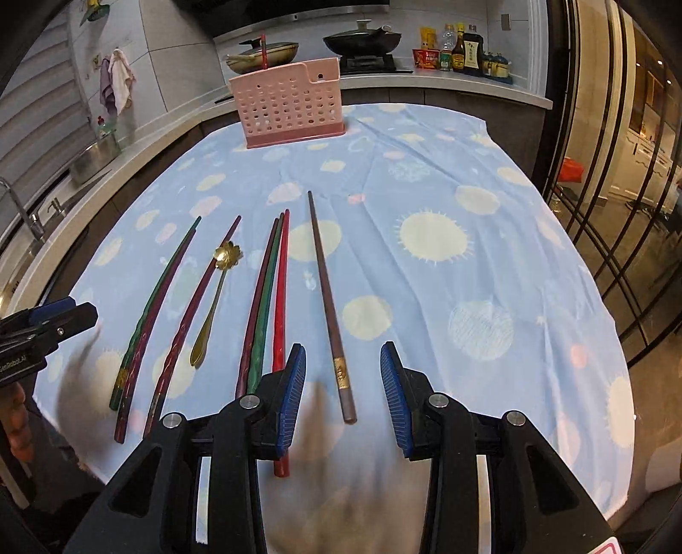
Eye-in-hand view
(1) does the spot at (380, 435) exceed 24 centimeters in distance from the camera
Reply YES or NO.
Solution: NO
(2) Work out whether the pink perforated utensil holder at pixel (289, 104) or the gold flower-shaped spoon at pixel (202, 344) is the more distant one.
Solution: The pink perforated utensil holder
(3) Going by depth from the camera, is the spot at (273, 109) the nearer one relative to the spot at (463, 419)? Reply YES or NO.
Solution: NO
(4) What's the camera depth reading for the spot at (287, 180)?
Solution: ~31.3 centimeters
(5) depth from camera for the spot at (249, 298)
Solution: ~19.9 centimeters
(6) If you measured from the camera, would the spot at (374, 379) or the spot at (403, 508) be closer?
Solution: The spot at (403, 508)
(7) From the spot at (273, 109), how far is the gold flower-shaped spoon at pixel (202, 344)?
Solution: ~39.7 centimeters
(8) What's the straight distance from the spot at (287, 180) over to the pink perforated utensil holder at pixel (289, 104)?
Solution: ~17.9 centimeters
